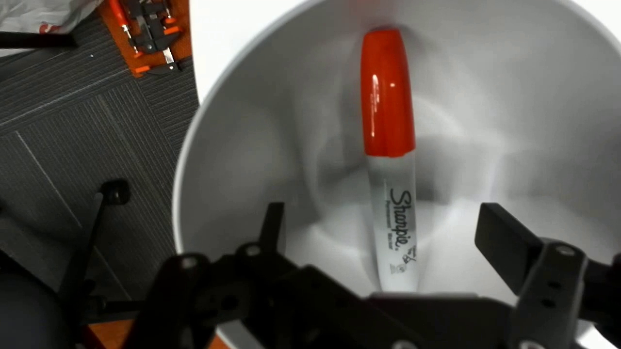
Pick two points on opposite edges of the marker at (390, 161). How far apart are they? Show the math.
Physical size ≈ 2.0 cm
Edge pixels: (367, 163), (414, 159)
Size in the image = √((414 - 367)² + (163 - 159)²) = 47 px
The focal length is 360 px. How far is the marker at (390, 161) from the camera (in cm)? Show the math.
Depth = focal length × physical size / size in the image = 360 × 2.0 / 47 = 15.3 cm
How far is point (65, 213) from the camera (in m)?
1.017
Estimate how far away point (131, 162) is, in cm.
96.0
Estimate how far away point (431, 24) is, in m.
0.136
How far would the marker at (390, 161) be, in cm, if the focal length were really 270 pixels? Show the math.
Depth = focal length × physical size / size in the image = 270 × 2.0 / 47 = 11.5 cm
